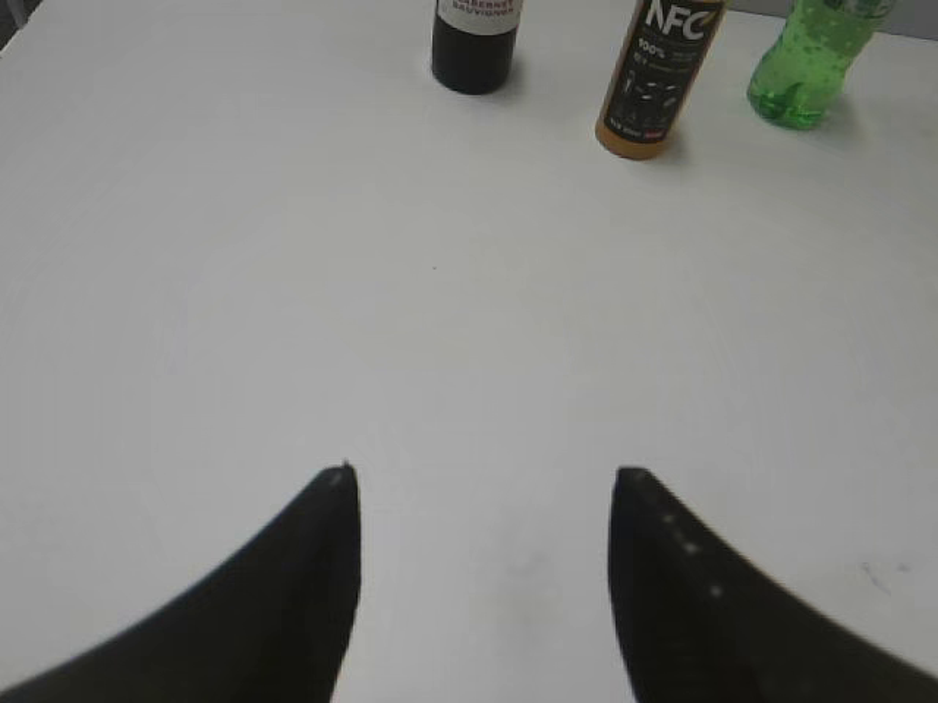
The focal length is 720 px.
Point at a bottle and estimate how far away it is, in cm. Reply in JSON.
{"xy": [671, 32], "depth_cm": 43.7}
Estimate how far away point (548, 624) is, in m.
0.32
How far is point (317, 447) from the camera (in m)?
0.36
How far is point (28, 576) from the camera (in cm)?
31.4
